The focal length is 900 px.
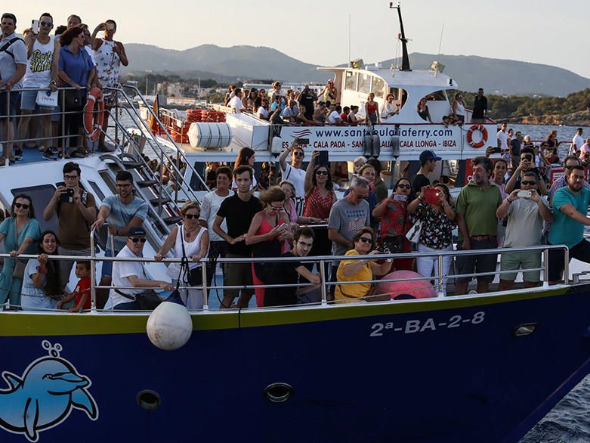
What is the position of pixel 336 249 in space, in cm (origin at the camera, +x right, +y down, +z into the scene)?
(46, 31, 1005)

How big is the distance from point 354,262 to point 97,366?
9.28ft

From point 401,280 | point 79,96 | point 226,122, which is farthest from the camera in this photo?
point 226,122

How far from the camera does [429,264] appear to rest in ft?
33.0

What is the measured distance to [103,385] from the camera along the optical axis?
9.28 m

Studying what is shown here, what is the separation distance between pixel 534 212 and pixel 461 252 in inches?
47.8

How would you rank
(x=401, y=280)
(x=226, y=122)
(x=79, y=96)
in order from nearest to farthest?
1. (x=401, y=280)
2. (x=79, y=96)
3. (x=226, y=122)

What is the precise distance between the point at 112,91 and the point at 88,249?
168 inches

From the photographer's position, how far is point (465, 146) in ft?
79.5

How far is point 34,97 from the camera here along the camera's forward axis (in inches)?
448

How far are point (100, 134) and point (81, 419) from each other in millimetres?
4411

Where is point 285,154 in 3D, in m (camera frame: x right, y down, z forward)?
(-0.15, -1.03, 13.92)

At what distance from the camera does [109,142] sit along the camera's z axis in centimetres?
1361

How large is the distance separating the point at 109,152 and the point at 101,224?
3.60m

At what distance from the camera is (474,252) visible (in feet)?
29.9

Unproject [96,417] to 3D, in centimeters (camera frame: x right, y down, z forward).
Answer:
(-206, 204, 941)

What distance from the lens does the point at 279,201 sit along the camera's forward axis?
9166mm

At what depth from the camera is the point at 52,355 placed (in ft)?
30.0

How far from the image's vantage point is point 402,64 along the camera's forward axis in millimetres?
28045

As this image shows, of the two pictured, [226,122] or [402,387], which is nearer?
[402,387]

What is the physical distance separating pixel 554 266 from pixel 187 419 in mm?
4414

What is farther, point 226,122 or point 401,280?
point 226,122
